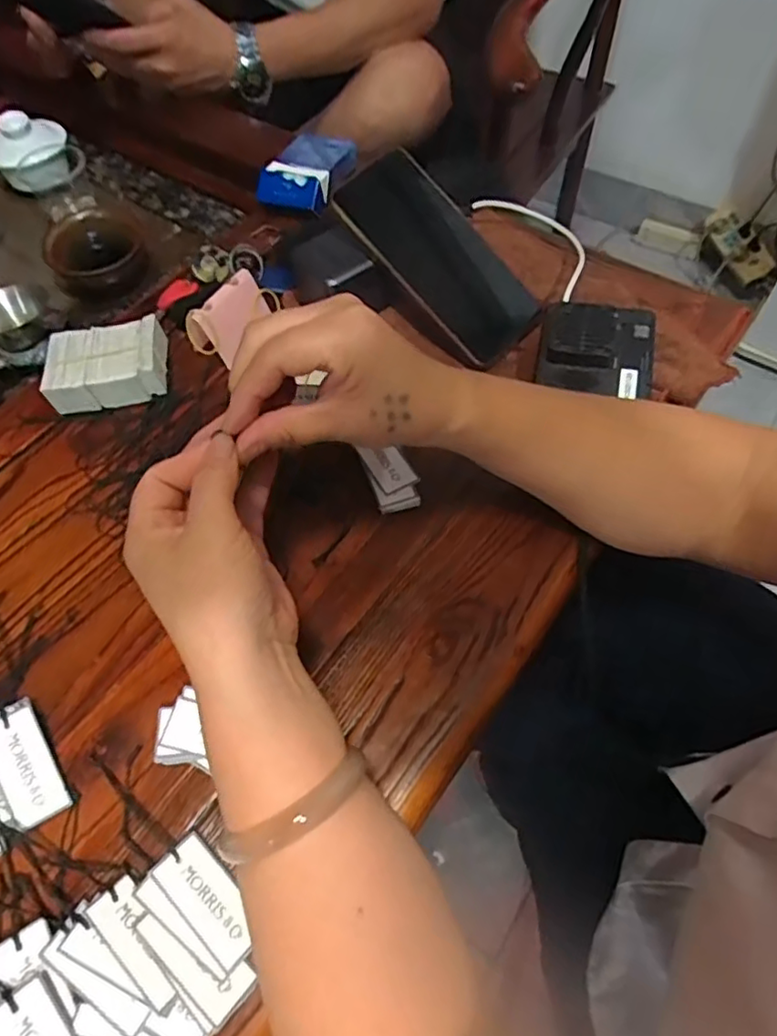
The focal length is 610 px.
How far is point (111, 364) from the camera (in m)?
0.436
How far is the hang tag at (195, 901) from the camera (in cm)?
28.4
